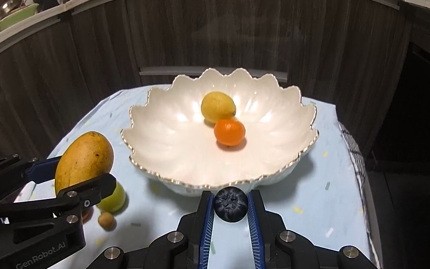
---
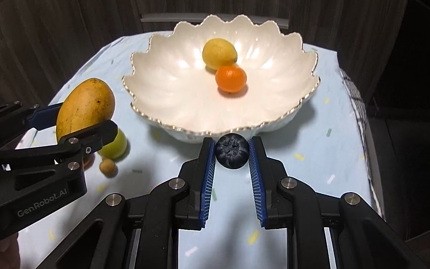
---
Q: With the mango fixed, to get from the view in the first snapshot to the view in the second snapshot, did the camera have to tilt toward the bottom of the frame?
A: yes
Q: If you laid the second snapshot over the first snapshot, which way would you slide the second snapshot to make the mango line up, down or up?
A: down
